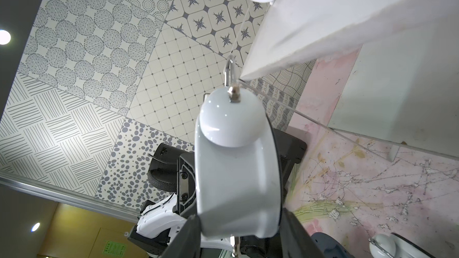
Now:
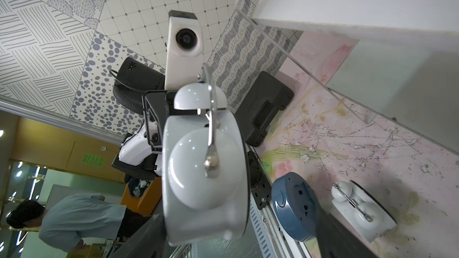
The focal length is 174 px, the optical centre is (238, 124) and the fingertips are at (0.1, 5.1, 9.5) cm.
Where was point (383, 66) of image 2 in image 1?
[376, 95]
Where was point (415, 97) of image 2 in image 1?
[417, 115]
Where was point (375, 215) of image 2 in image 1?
out of view
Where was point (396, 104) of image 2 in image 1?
[403, 126]
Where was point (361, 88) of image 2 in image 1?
[362, 120]
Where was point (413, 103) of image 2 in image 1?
[418, 121]
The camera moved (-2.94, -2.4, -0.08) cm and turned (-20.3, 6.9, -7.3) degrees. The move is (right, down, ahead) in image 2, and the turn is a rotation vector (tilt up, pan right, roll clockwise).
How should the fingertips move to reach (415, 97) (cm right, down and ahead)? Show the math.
Same point in image 1: (417, 115)
Lens distortion: small
Without the rotation = (417, 115) rotated by (20.3, -6.9, 7.3) degrees = (390, 75)
Parallax in x = 390 - 415 = -25 px
Pixels from centre = 390 - 238 = 152 px
Depth = (focal length * move right - pixels from centre * move ahead) / parallax = (174 * (-2.94) - 152 * (-0.08)) / (-25) = (-511.56 - (-12.16)) / (-25) = -499.4 / (-25) = 20.0 cm
Right of the camera ≈ 20.4 cm
Down from the camera ≈ -2.9 cm
Offset = (right, down, depth) - fingertips = (20.4, -2.9, 20.0) - (0.1, 5.1, 9.5) = (20.3, -8.0, 10.5) cm
Between the fingers? no
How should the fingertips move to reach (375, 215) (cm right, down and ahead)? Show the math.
Same point in image 1: out of view, so can't triangulate
Depth by eye ≈ 24.5 cm
Right of the camera ≈ 19.3 cm
Down from the camera ≈ 12.1 cm
Offset = (right, down, depth) - fingertips = (19.3, 12.1, 24.5) - (0.1, 5.1, 9.5) = (19.2, 7.0, 15.0) cm
Between the fingers? no
